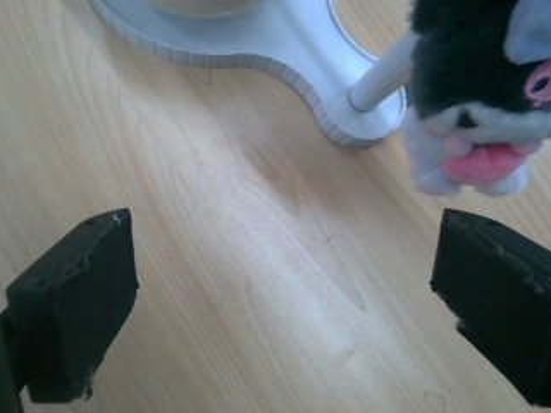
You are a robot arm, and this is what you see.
<question>How far off is the small black-and-white plush toy located at (503, 95) from whoever took this picture? Use a full sentence.</question>
<answer>The distance from the camera to the small black-and-white plush toy located at (503, 95) is 12.1 cm.</answer>
<question>distance from camera to point (288, 102)? Use a full sentence.</question>
<answer>The depth at point (288, 102) is 24.6 cm.</answer>
<question>Point (229, 78) is how far from the camera? Use a full sentence.</question>
<answer>The camera sees point (229, 78) at a depth of 23.9 cm.</answer>
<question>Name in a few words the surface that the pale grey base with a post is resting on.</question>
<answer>A light wood-grain surface</answer>
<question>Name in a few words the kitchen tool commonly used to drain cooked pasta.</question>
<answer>A colander</answer>
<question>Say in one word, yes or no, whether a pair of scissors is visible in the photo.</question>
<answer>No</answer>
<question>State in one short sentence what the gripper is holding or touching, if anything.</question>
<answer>The gripper isn't holding anything.</answer>
